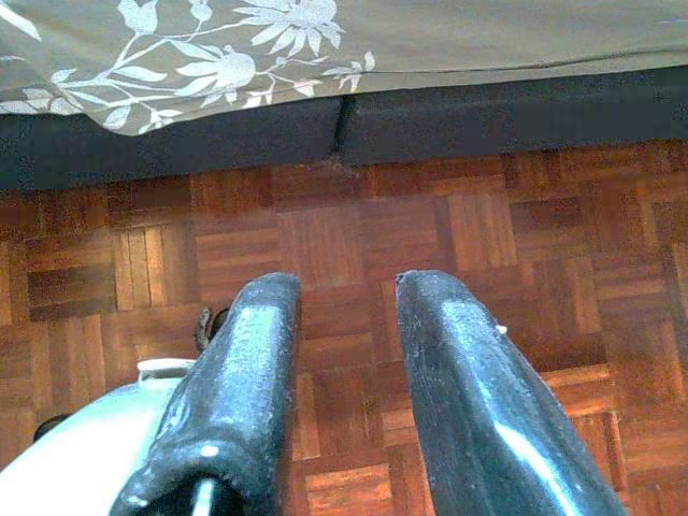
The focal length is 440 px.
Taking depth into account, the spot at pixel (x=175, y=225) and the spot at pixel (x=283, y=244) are 18.9 cm apart.
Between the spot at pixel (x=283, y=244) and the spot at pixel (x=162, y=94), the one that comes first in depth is the spot at pixel (x=162, y=94).
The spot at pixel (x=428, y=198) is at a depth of 80.8 cm.
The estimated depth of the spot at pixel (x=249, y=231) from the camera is 76.2 cm.
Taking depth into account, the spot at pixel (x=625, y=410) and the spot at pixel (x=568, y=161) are 49.8 cm apart.
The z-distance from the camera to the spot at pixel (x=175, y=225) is 75.0 cm.
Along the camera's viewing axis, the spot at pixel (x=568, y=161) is 85.4 cm out.
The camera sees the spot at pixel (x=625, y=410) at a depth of 83.5 cm.
